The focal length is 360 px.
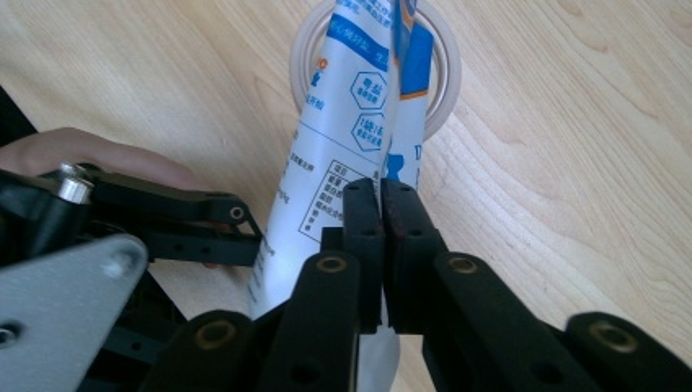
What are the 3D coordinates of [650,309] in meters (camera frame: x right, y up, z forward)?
(0.230, -0.086, 0.266)

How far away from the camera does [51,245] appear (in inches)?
3.84

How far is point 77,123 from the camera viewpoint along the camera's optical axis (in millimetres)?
241

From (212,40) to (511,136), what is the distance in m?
0.224

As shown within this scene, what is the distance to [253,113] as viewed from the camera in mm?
248

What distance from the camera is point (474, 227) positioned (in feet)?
0.843

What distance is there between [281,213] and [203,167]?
14.1 centimetres

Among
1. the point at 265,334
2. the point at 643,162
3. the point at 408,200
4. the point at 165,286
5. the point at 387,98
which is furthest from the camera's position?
the point at 643,162

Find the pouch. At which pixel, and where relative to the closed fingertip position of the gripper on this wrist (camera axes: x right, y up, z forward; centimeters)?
(343,147), offset (-0.9, 2.3, 1.1)

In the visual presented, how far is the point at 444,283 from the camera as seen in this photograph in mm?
67

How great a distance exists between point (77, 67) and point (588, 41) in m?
0.367

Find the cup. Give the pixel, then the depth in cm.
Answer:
[448,87], 16.3 cm

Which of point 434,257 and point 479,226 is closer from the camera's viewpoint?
point 434,257

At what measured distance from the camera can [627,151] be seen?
0.871 ft

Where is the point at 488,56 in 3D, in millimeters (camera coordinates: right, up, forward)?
(105, 102, 259)

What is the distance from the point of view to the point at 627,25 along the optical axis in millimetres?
266

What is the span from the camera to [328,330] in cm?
5.5

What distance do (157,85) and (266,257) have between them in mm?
180

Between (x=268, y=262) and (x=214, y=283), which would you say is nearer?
(x=268, y=262)
